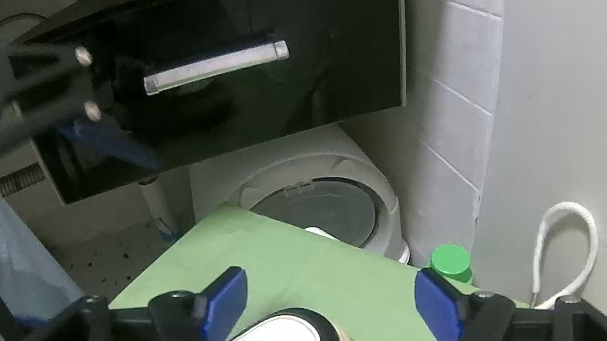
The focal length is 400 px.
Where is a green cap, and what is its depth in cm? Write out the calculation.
Location: (449, 260)
Edges: (430, 258), (470, 266)
Span in pixels = √((470 − 430)² + (266 − 258)²) = 41 px
Physical span ≈ 4.7 cm
Depth = focal length × physical span ÷ span in pixels = 400 × 4.7 ÷ 41 = 45.9 cm
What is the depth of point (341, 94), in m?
0.467
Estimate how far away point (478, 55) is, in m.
0.368
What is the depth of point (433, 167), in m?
0.526
